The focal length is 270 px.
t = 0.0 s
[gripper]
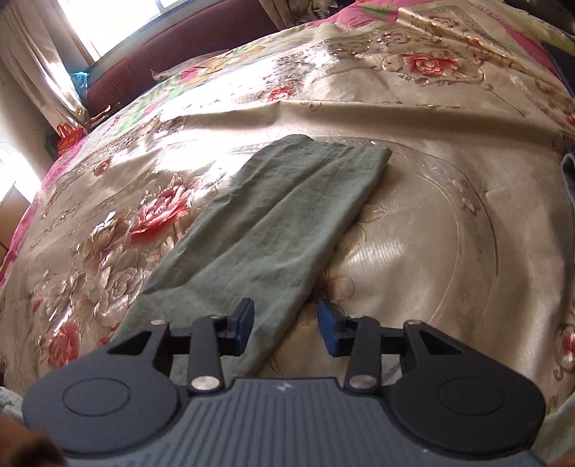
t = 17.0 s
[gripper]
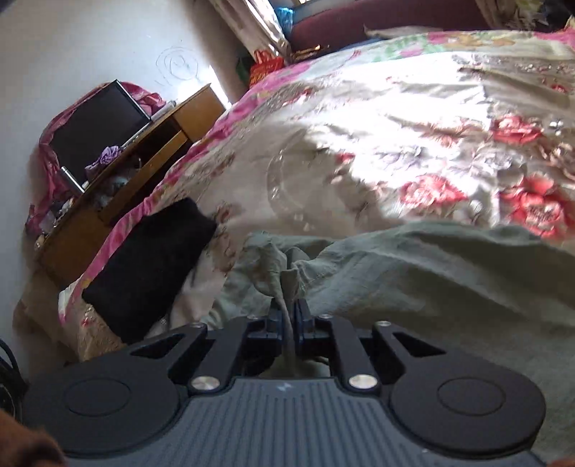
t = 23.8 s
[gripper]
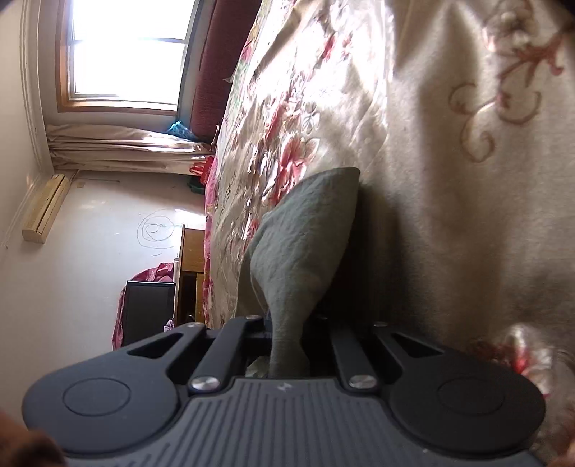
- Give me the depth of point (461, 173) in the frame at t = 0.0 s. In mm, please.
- about 193 mm
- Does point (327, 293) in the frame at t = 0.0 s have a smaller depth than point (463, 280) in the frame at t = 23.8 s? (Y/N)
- N
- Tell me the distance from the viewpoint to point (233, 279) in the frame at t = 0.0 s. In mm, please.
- about 198 mm
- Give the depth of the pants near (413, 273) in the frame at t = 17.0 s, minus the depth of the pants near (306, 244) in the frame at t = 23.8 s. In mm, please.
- 37 mm
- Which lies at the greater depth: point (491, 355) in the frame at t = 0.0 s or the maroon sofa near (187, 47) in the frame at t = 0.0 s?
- the maroon sofa near (187, 47) in the frame at t = 0.0 s
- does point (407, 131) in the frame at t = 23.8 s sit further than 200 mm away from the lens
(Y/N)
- N
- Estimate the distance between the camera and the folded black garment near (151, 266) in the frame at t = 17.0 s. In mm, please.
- about 371 mm
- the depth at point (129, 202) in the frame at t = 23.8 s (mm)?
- about 2378 mm
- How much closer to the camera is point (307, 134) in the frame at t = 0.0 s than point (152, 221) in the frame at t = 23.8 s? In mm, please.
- 2056 mm
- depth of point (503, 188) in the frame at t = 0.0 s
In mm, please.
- about 168 mm
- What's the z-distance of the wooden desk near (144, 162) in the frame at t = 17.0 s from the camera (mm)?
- about 1247 mm
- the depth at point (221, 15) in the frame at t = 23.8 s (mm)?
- about 1441 mm
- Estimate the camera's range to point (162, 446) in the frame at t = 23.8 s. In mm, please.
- about 34 mm
